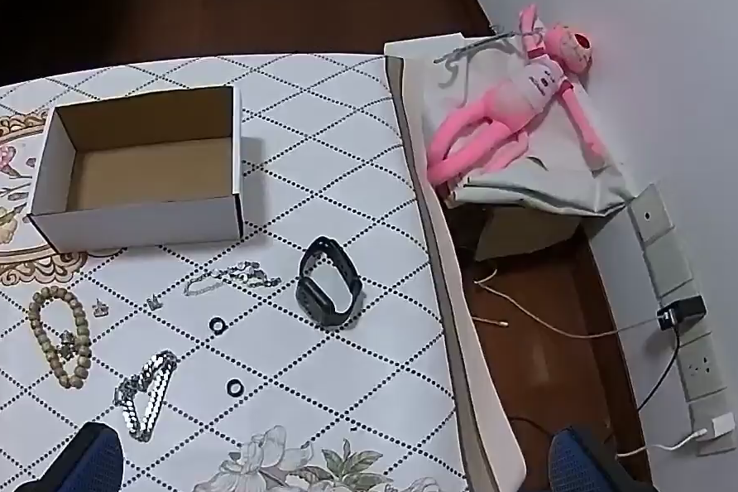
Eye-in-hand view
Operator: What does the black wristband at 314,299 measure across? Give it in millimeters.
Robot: 57 mm.
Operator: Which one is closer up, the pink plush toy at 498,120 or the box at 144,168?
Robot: The box.
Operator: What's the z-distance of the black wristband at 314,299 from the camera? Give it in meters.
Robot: 0.410 m.
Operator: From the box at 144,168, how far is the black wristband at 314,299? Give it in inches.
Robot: 8.4 in.
